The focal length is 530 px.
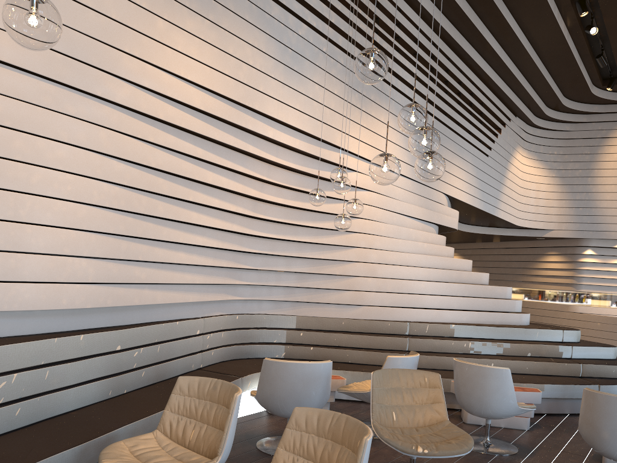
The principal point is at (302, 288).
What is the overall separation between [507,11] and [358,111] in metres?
3.90

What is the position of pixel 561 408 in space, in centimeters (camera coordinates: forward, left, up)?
(612, -298, -137)

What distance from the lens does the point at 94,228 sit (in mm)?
3687

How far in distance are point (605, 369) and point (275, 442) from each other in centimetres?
456

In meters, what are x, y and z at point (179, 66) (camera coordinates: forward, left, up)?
(4.08, 0.95, 1.71)

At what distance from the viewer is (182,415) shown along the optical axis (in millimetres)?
3174

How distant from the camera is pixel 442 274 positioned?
7283mm

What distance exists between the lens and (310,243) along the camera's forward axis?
6.55m

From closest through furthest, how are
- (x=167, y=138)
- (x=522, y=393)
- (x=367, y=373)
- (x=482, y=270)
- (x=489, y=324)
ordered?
1. (x=167, y=138)
2. (x=522, y=393)
3. (x=367, y=373)
4. (x=489, y=324)
5. (x=482, y=270)

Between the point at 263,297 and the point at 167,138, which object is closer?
the point at 167,138

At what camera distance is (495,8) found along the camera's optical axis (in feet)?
26.1

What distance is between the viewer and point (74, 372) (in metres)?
3.62

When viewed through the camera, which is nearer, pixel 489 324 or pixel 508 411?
pixel 508 411

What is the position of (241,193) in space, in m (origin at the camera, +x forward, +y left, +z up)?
(5.22, 0.60, 0.93)

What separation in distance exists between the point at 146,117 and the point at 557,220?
1137 cm

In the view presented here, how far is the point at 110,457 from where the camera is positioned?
9.29 ft

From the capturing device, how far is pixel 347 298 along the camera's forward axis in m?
6.62

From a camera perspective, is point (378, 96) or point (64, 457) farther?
point (378, 96)

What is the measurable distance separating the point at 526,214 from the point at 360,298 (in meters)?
7.75

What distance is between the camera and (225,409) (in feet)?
9.96

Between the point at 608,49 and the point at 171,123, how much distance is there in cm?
970

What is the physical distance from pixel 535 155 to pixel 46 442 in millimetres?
12532

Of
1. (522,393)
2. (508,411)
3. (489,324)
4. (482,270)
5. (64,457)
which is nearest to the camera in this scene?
(64,457)
